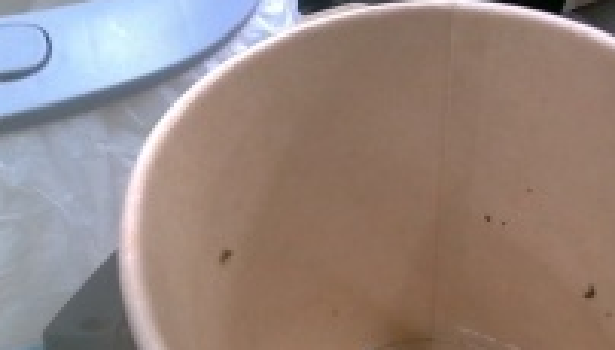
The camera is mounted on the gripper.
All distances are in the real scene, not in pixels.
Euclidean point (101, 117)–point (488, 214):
11.5 cm
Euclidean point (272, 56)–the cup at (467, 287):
7.8 cm
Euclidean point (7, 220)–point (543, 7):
148.5 cm
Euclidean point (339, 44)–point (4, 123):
11.8 cm
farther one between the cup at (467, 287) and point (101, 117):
point (101, 117)
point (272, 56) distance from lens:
9.1 cm
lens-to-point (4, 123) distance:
17.9 cm
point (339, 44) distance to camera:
9.5 cm
